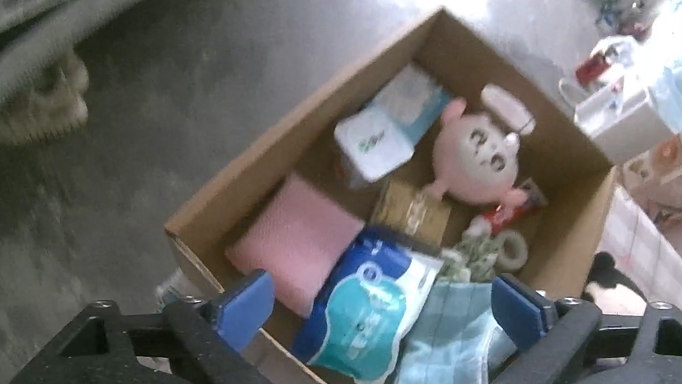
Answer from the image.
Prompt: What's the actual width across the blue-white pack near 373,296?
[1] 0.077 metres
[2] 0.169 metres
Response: 1

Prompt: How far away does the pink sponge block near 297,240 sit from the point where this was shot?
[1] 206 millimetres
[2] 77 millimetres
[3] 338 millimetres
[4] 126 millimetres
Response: 3

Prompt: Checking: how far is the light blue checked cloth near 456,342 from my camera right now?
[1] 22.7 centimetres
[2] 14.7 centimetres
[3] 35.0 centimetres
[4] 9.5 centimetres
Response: 3

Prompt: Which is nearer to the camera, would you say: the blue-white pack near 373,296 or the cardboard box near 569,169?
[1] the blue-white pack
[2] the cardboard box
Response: 1

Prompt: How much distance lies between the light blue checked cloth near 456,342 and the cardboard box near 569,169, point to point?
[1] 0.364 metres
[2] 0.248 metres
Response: 2

